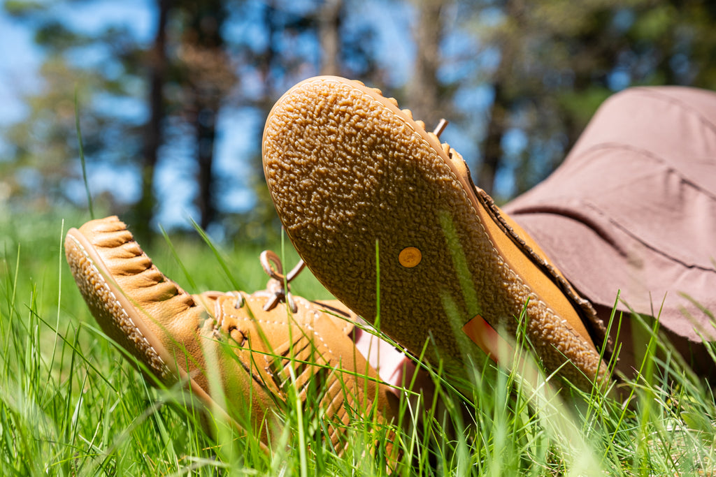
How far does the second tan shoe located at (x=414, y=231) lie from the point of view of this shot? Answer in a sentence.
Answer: Its depth is about 37.0 cm.
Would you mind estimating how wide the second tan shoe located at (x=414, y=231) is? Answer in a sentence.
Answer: I'd put it at 9.7 cm.
